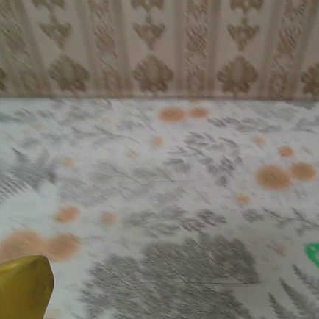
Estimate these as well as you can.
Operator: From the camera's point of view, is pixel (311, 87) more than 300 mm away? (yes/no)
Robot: Yes
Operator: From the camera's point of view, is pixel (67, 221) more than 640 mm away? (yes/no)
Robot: No
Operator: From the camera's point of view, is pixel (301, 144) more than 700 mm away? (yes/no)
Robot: No
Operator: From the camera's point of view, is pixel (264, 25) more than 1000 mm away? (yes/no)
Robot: No
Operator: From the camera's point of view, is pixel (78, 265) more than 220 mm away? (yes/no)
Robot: Yes
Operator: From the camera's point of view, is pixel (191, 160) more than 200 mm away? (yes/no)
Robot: Yes
